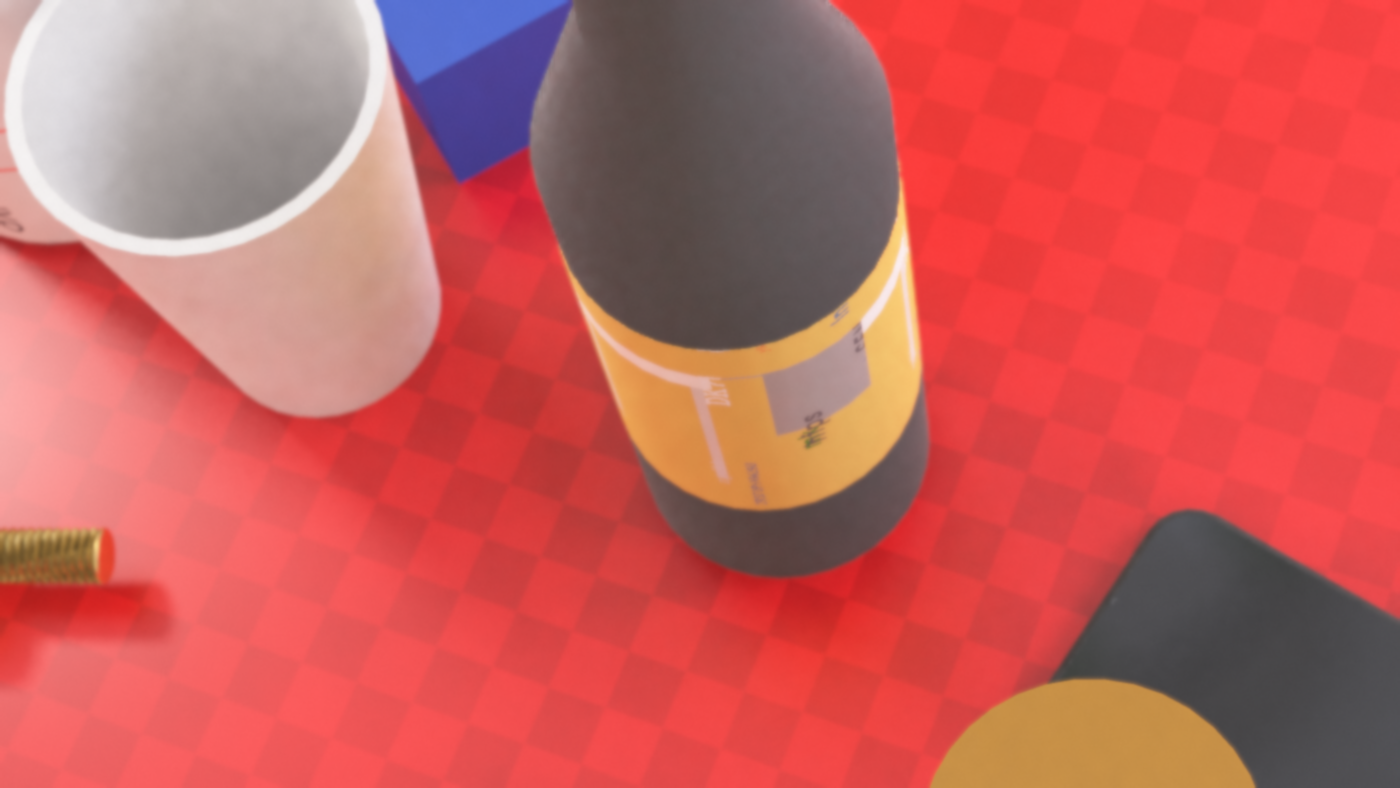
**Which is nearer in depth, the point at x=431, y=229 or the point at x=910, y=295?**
the point at x=910, y=295

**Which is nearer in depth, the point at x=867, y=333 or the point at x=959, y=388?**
the point at x=867, y=333

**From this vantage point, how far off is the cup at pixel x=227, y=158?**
59.1 cm

